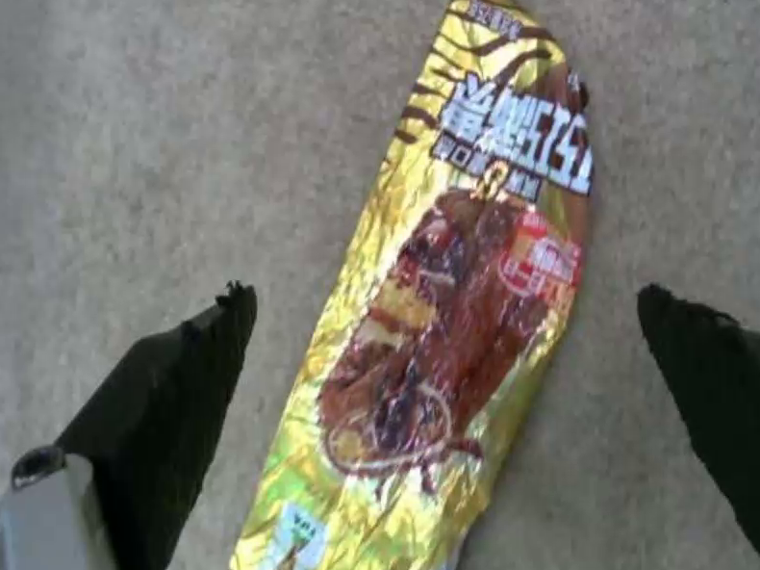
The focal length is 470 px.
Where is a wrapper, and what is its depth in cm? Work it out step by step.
Position in the image: (449, 342)
Opposite edges: (337, 280), (548, 363)
Span in the image = sqrt((548 - 337)^2 + (363 - 280)^2) = 227 px
True span ≈ 7.3 cm
Depth = focal length * true span / span in the image = 470 * 7.3 / 227 = 15.1 cm
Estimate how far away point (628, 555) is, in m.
0.140
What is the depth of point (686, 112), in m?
0.138
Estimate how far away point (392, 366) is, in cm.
15.5
